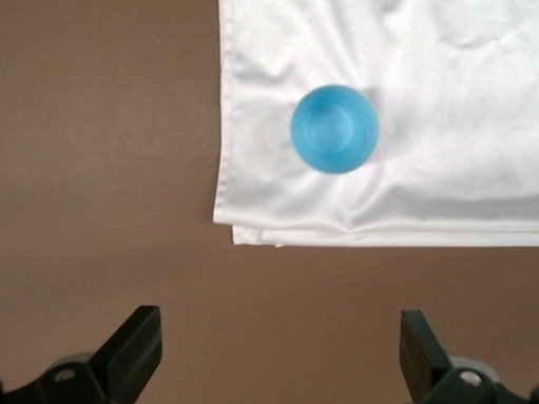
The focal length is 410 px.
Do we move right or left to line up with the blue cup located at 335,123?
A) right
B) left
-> A)
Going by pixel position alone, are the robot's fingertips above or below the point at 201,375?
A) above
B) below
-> A)
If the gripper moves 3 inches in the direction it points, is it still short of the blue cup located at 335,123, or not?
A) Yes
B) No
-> A)
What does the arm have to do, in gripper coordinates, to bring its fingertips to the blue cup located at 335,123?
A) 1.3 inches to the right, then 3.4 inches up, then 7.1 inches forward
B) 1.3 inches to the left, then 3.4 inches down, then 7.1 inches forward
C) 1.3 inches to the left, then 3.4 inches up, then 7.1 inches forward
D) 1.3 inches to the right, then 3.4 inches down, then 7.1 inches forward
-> A)
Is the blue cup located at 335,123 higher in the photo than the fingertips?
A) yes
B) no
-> A)
